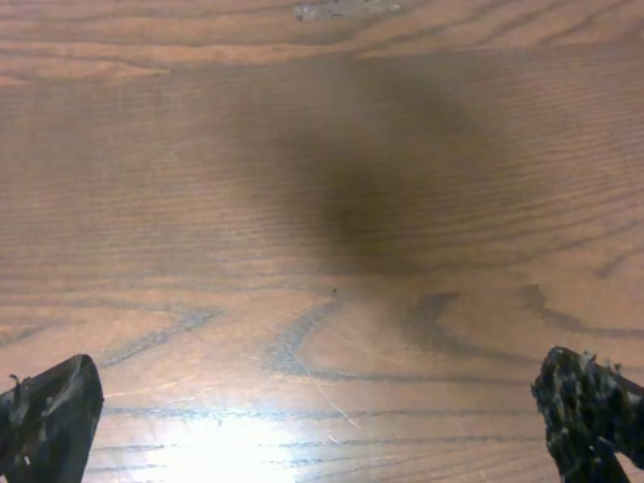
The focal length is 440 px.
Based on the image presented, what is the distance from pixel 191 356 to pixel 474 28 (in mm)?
318

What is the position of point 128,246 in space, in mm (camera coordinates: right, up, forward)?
(-132, -3, 293)

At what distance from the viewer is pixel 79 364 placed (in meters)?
0.082

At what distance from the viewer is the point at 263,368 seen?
0.280 meters

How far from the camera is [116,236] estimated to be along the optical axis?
0.965 feet

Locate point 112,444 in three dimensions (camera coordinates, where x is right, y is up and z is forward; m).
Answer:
(-0.131, -0.127, 0.267)

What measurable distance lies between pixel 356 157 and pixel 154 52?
6.80 inches

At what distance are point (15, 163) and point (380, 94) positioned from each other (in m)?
0.268

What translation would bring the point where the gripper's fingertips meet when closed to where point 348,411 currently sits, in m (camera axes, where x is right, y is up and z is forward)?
(0.019, -0.073, 0.181)

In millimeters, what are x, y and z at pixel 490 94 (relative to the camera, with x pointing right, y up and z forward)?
(125, 109, 325)

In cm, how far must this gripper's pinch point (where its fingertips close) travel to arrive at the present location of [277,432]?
19.8

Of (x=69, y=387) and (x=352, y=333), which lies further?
(x=352, y=333)

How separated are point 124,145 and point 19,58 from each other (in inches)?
4.41

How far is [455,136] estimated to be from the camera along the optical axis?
31.7 cm

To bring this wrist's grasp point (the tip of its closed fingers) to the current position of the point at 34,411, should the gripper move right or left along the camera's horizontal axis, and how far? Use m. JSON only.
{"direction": "left", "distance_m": 0.043}

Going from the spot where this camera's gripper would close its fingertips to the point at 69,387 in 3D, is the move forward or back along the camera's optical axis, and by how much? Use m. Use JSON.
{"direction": "back", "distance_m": 0.018}

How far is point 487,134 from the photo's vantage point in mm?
318

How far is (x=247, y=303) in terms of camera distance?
28.8 cm

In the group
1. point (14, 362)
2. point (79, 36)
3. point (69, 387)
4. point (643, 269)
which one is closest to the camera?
point (69, 387)

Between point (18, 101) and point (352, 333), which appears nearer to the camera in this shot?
point (352, 333)

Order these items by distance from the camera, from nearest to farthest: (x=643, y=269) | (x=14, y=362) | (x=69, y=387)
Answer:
(x=69, y=387)
(x=14, y=362)
(x=643, y=269)

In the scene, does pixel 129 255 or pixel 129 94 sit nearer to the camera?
pixel 129 255

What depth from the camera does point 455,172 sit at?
0.312 meters

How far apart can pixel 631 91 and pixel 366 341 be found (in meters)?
0.273

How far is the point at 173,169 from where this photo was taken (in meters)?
0.305

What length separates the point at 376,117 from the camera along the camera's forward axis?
1.045ft

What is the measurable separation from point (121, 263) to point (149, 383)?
81 millimetres
